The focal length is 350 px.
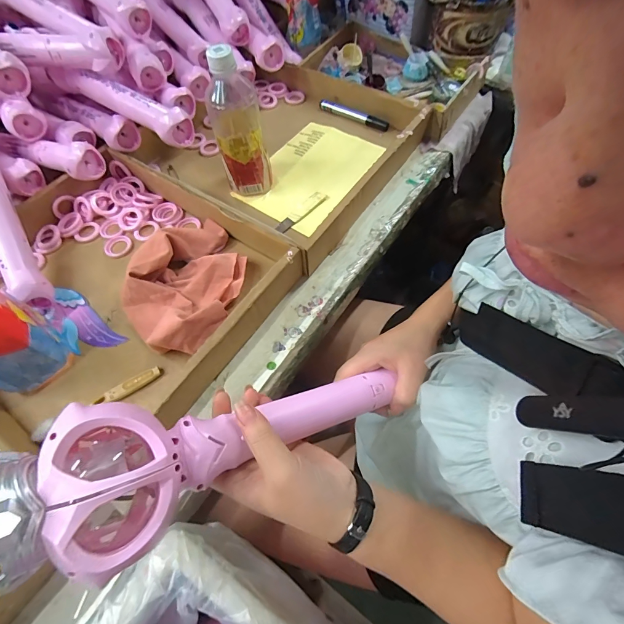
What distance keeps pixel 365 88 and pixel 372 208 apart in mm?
250

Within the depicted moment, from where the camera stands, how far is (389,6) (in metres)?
0.63

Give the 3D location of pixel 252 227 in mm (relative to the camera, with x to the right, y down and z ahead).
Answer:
(-77, -108, 442)

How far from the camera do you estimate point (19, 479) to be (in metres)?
0.20

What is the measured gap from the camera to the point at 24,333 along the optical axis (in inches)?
13.71

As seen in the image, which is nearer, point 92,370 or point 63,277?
point 92,370

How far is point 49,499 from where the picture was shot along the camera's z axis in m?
0.19

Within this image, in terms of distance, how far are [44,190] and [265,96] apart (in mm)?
407

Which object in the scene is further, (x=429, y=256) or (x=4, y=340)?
(x=429, y=256)

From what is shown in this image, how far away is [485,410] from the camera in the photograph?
25.1 cm

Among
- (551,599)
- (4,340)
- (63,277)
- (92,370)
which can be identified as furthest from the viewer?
(63,277)

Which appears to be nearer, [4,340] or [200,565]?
[200,565]

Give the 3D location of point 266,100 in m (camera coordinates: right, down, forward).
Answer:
(-0.086, -0.397, 0.648)

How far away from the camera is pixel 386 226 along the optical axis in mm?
502

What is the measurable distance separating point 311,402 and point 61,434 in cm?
18.1

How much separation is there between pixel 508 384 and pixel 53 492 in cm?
29.1

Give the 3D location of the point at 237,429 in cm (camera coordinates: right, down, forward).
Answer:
(-5.6, 8.8, 25.9)

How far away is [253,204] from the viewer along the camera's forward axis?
527mm

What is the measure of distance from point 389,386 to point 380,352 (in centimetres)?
3.4

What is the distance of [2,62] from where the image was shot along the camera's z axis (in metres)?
0.40

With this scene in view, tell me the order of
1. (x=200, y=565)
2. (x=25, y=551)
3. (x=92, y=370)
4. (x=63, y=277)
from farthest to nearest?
(x=63, y=277) > (x=92, y=370) > (x=200, y=565) > (x=25, y=551)

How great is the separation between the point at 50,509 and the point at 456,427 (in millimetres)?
265

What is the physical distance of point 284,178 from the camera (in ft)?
1.79
